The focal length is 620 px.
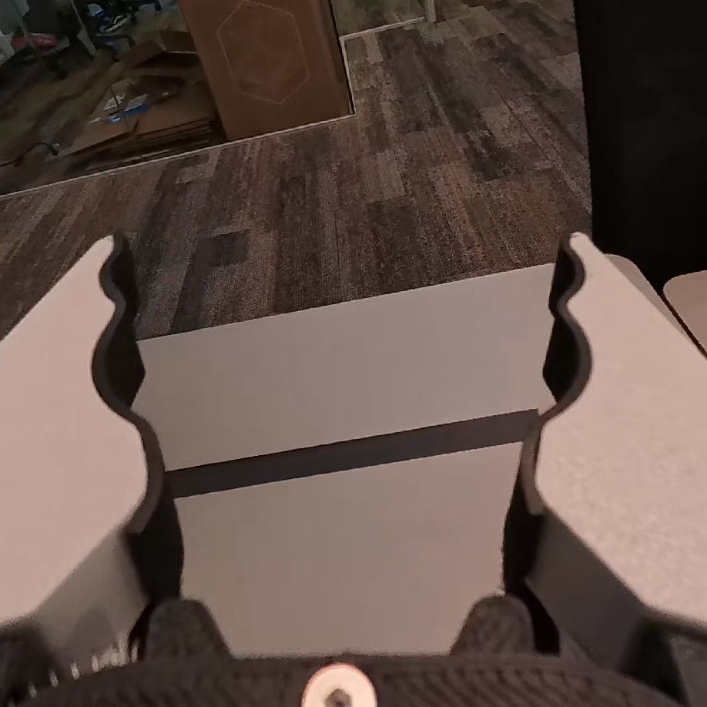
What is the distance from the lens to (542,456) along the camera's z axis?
7.9cm

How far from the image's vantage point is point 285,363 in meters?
0.514

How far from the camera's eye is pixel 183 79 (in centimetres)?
302.7

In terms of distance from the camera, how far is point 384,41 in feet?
11.189

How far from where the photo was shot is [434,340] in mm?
500

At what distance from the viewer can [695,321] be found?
1.639ft

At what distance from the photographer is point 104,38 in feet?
14.846

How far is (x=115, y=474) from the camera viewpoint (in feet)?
0.252

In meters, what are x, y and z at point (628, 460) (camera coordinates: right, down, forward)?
(0.034, 0.012, 0.078)

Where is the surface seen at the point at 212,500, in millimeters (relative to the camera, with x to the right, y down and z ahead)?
(-94, 94, 431)

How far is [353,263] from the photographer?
1849 mm
